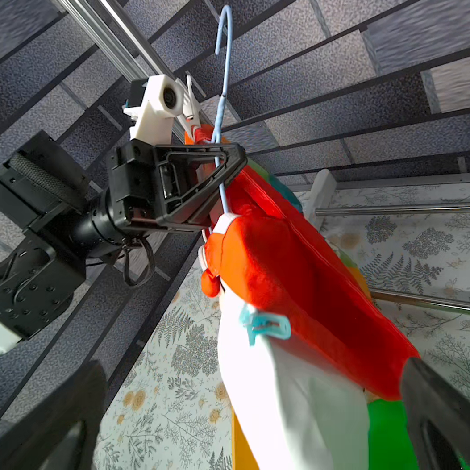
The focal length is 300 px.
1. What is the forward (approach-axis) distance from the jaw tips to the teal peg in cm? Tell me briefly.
For the fingertips to be even with the teal peg, the arm must advance 9.3cm.
